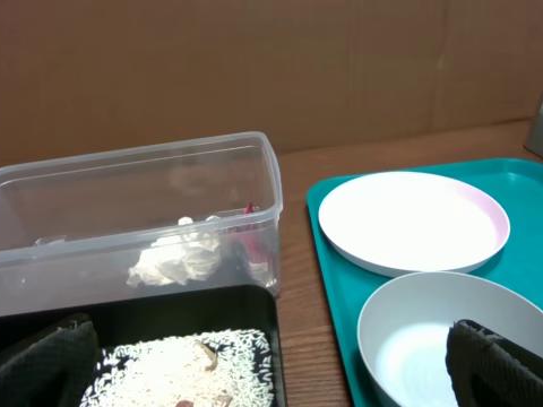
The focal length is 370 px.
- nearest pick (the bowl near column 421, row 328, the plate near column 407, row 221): The bowl
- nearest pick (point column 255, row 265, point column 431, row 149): Point column 255, row 265
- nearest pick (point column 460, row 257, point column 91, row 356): Point column 91, row 356
